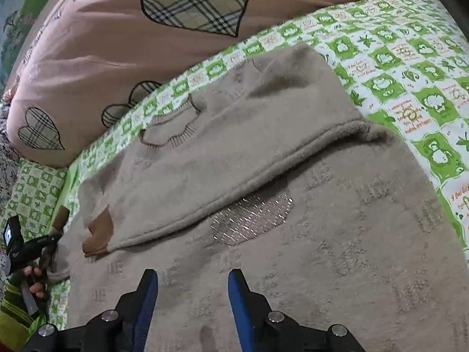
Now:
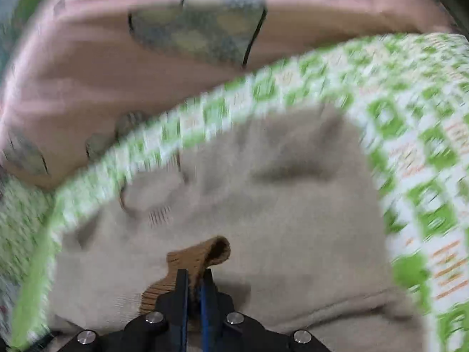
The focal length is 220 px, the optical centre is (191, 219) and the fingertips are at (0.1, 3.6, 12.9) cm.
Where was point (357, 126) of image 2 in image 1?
[322, 55]
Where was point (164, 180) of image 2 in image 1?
[179, 117]
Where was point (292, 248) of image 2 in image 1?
[285, 125]
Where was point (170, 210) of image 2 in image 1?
[186, 133]
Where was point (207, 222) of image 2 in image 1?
[220, 127]
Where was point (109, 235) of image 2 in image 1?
[128, 168]
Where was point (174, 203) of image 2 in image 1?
[190, 127]
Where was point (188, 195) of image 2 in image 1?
[202, 119]
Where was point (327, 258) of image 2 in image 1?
[311, 124]
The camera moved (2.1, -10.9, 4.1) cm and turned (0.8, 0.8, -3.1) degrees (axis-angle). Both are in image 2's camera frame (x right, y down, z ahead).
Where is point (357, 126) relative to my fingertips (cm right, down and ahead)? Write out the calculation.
Match in image 1: (322, 55)
Lens distortion: too large to triangulate
Depth ≈ 14.7 cm
Right of the camera ≈ 15.4 cm
Down from the camera ≈ -8.6 cm
From the fingertips = (right, down, depth) − fingertips = (15.4, -8.6, 14.7) − (0.1, 3.6, 12.9) = (15.3, -12.2, 1.8) cm
If I closed now, would that point be between the fingertips? no
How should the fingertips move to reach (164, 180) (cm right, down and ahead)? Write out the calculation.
Match in image 1: (179, 117)
Lens distortion: too large to triangulate
Depth ≈ 29.2 cm
Right of the camera ≈ -3.7 cm
Down from the camera ≈ -5.3 cm
From the fingertips = (right, down, depth) − fingertips = (-3.7, -5.3, 29.2) − (0.1, 3.6, 12.9) = (-3.8, -8.9, 16.3) cm
If I closed now, would that point be between the fingertips? no
